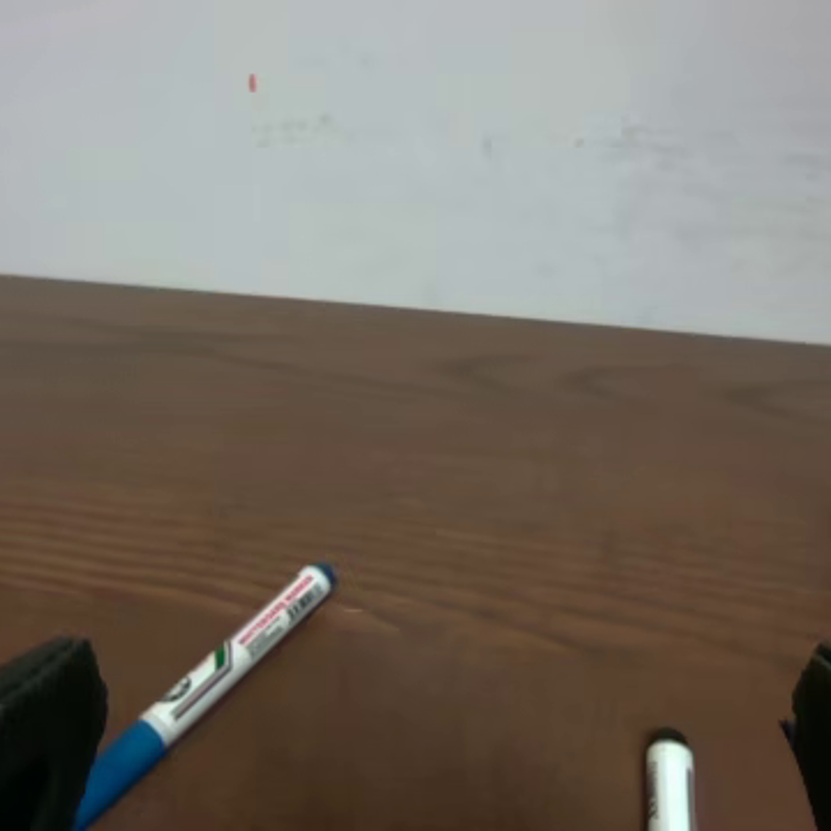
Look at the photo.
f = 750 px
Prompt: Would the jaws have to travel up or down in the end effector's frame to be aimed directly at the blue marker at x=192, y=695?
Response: down

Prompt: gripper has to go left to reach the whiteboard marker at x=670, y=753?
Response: Nope.

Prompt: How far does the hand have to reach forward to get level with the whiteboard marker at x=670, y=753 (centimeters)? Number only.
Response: 11.1

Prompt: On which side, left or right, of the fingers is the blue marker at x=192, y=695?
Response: left

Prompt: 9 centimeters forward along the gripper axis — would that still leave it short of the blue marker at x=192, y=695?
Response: Yep.

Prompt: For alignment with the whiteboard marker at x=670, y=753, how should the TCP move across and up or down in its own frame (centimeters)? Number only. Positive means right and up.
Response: (8.0, -14.8)

